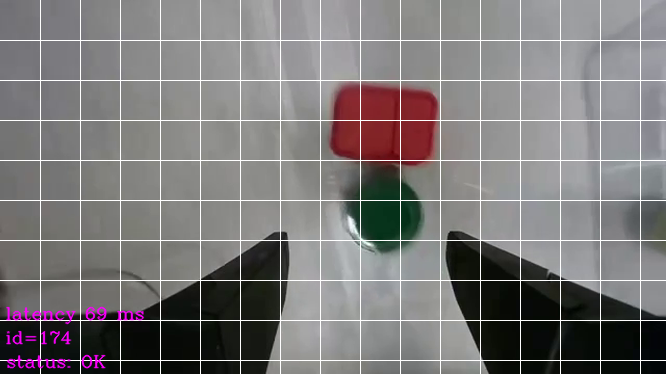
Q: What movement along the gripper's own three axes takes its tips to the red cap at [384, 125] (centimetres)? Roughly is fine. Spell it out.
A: Right: two centimetres, up: two centimetres, forward: twelve centimetres
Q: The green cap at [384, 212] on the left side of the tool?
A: No
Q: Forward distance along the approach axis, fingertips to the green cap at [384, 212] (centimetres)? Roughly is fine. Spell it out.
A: Eight centimetres
